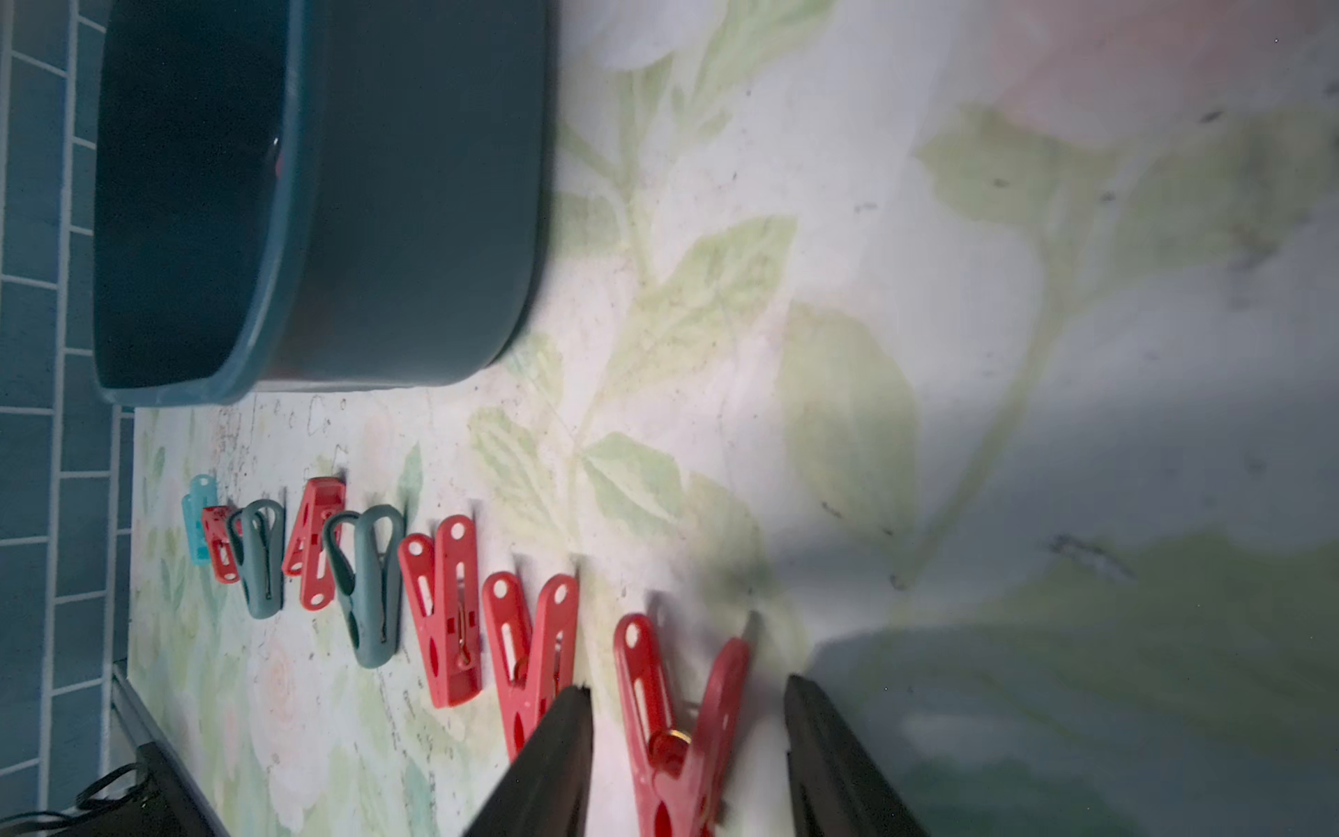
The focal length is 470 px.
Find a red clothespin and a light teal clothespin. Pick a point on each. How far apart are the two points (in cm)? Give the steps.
Red clothespin: pixel (527, 687), depth ~ 12.6 cm
Light teal clothespin: pixel (369, 588), depth ~ 17.6 cm
Difference in the image plane ~ 7.6 cm
Depth difference = 17.6 - 12.6 = 5.0 cm
Distance = sqrt(difference in the image plane**2 + depth difference**2) = sqrt(7.6**2 + 5.0**2) = 9.1 cm
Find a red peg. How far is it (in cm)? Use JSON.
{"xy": [439, 568], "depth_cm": 15.2}
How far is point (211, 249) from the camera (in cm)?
24.2
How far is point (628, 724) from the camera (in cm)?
10.9
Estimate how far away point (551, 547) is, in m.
0.14
